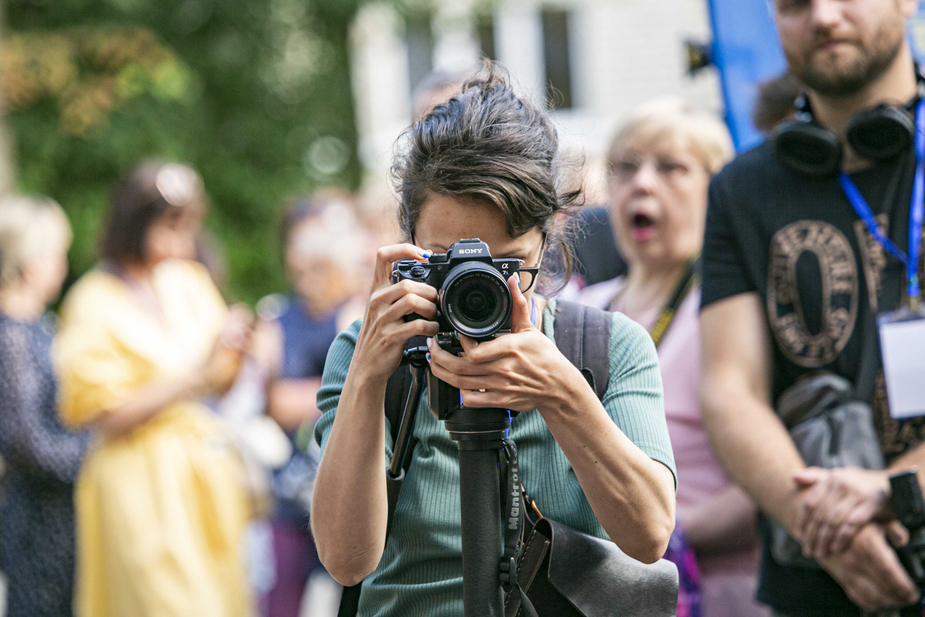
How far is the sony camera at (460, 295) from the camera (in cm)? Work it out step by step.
Edges: (392, 272), (518, 271)
Real size ≈ 20.5 cm
Size in pixels = √((518 - 392)² + (272 - 271)²) = 126 px
Focal length ≈ 2010 px
Depth = focal length × real size / size in pixels = 2010 × 20.5 / 126 = 327.0 cm
